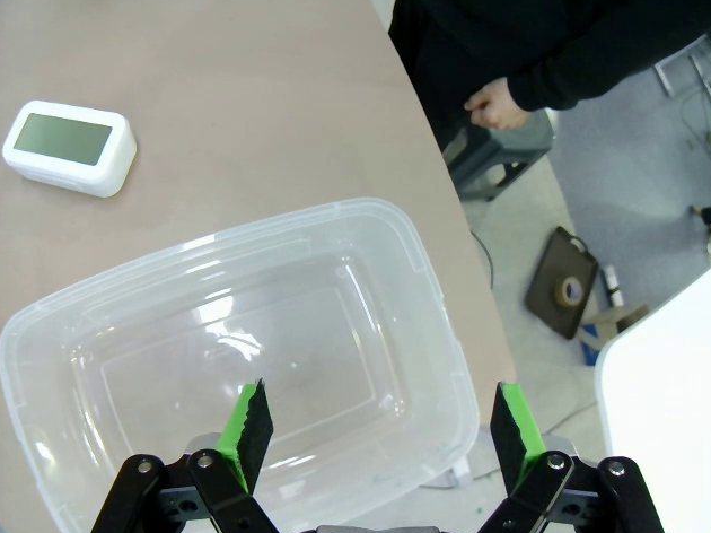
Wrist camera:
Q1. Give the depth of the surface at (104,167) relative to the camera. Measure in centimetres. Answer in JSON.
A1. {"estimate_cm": 30.0}

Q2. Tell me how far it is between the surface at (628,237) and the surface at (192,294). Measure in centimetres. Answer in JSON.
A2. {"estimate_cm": 199.4}

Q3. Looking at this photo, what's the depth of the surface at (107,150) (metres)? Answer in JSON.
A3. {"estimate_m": 0.303}

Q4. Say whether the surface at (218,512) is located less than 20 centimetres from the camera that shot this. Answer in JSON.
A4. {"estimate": true}

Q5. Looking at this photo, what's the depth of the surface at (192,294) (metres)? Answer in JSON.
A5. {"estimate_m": 0.338}

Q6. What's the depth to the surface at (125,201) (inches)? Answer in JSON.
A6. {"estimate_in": 13.4}

